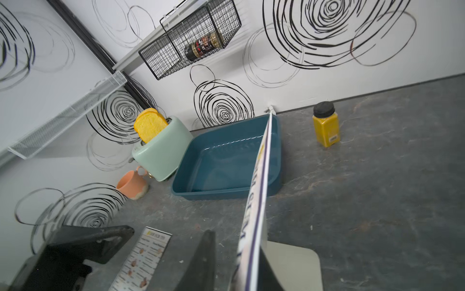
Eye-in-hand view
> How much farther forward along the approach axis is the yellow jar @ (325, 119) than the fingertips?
30.2 cm
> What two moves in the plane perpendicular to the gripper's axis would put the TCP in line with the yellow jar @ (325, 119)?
22.4 cm to the right, 3.2 cm down
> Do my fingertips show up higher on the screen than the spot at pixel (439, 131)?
no
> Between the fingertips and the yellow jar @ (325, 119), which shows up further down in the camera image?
the fingertips
